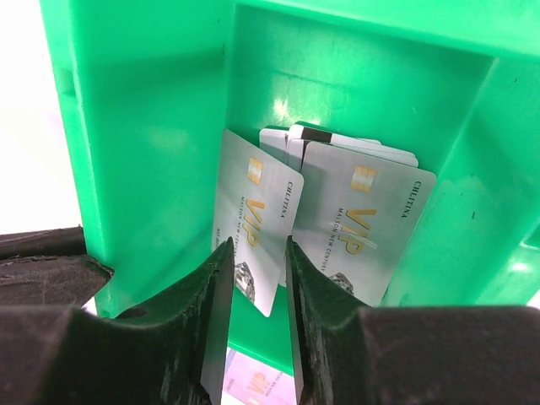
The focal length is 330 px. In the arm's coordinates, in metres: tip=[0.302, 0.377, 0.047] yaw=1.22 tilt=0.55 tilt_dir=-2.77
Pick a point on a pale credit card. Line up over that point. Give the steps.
Pale credit card: pixel (259, 190)
Where the gripper would land: (264, 240)
Gap right in the image ≈ -0.003 m
Gap up in the image ≈ 0.023 m
Image right, in the arm's axes = (cos(yaw), sin(yaw)) = (cos(1.22), sin(1.22)) = (0.344, 0.939)
Image up, in the arm's axes = (-sin(yaw), cos(yaw)) = (-0.939, 0.344)
Move = gap right * image right + gap up * image up = -0.003 * (0.344, 0.939) + 0.023 * (-0.939, 0.344) = (-0.023, 0.005) m
New position = tip + move = (0.302, 0.377) + (-0.023, 0.005) = (0.279, 0.382) m
Distance to move = sqrt((-0.023)^2 + 0.005^2) = 0.024 m
Lined up already (within 0.02 m)? 0.024 >= 0.02, so no
